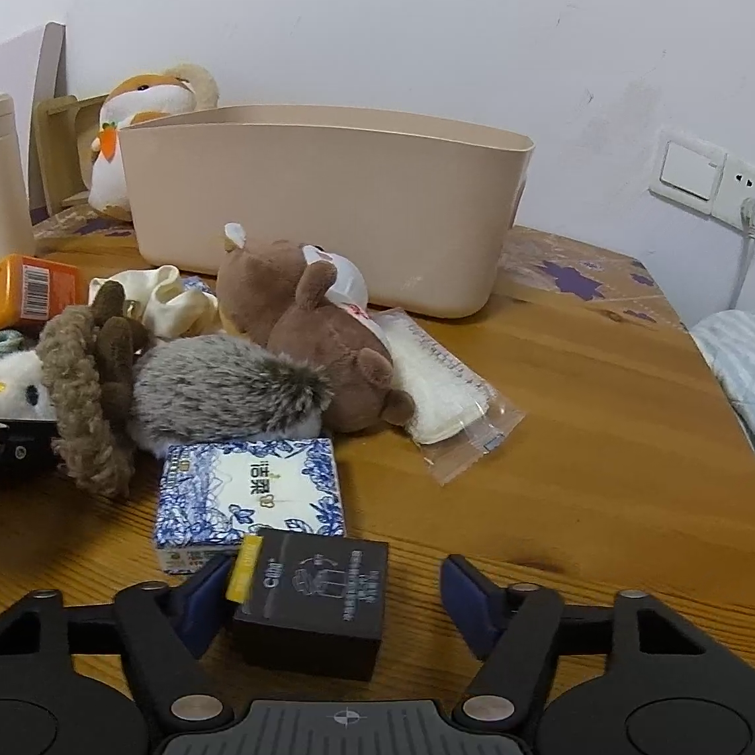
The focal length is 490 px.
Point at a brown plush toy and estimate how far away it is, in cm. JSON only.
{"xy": [273, 297], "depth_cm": 20.8}
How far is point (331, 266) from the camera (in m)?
0.19
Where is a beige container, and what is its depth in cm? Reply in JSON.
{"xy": [416, 198], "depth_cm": 24.9}
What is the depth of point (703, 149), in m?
0.38
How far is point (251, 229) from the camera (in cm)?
29.6
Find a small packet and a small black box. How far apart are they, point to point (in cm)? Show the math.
Small packet: pixel (460, 419), depth ≈ 21.3 cm
Small black box: pixel (313, 611), depth ≈ 12.5 cm
Offset in the image plane ≈ 8.1 cm
Depth offset = 21.3 - 12.5 = 8.8 cm
Straight-line distance = √(offset in the image plane² + depth offset²) = √(8.1² + 8.8²) = 12.0 cm
